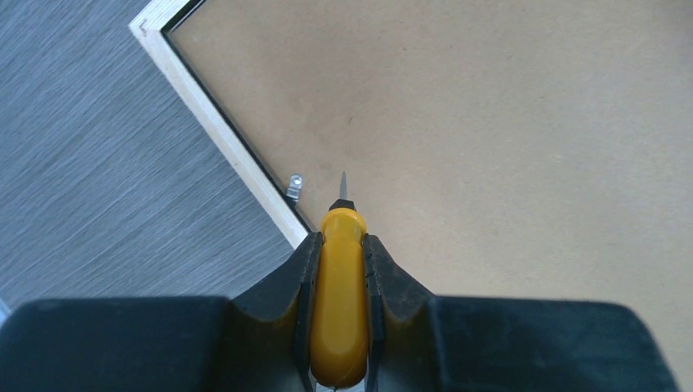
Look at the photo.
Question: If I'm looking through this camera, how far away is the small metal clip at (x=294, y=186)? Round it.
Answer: The camera is 24 cm from the small metal clip at (x=294, y=186).

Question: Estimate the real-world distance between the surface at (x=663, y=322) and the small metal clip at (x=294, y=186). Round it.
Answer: I'd say 25 cm.

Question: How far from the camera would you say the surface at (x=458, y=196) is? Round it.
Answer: That's 22 cm.

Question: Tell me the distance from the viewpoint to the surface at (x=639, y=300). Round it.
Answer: Roughly 22 cm from the viewpoint.

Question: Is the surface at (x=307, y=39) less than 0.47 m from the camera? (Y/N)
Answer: Y.

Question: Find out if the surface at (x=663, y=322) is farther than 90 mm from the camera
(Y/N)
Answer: Y.

